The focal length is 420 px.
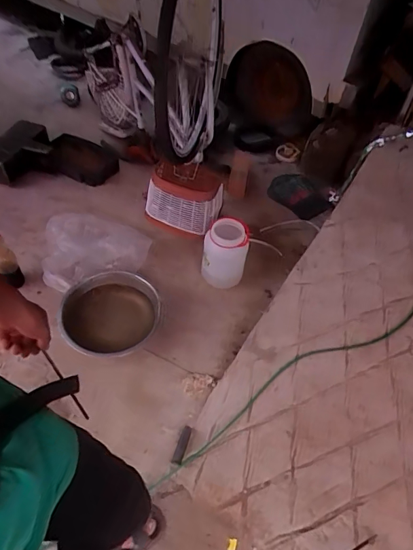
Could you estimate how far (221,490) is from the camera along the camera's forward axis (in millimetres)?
1312

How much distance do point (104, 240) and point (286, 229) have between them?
35.30 inches

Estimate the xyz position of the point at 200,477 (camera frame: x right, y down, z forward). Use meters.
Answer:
(-0.020, 0.636, 1.333)

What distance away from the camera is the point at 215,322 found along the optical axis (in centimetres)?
169.8

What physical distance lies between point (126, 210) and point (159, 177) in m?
0.492

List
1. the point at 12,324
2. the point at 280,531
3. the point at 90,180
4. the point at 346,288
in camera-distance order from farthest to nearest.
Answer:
the point at 90,180 > the point at 346,288 > the point at 280,531 > the point at 12,324

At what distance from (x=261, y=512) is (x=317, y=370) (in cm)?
49.3

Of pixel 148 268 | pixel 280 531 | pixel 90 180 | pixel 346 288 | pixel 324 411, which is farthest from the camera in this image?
pixel 90 180

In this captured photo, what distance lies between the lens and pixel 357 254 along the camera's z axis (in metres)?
1.704

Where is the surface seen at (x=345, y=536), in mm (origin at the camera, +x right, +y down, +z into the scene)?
(406, 764, 1239)

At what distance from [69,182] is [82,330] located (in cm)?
97.3

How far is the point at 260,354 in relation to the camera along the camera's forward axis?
1.530 metres

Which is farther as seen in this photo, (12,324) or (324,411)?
(324,411)

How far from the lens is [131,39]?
1.884m

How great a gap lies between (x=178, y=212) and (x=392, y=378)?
3.373 ft

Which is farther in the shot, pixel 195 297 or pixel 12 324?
pixel 195 297

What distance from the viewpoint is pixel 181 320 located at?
1.671 metres

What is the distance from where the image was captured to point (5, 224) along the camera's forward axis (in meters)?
2.000

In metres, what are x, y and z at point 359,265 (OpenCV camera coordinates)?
(0.611, -0.039, 1.689)

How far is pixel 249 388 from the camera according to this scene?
4.870 ft

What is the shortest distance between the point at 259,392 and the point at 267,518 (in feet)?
1.240

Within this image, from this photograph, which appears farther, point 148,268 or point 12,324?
point 148,268

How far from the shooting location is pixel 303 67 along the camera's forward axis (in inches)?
93.11
